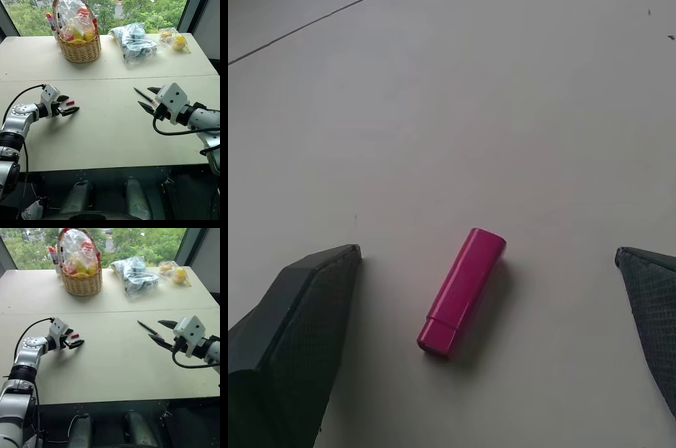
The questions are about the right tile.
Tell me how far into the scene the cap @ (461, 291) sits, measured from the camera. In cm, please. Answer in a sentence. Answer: The range from the camera to the cap @ (461, 291) is 9 cm.
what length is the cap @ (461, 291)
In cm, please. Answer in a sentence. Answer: Taking its longest dimension, the cap @ (461, 291) measures about 3 cm.
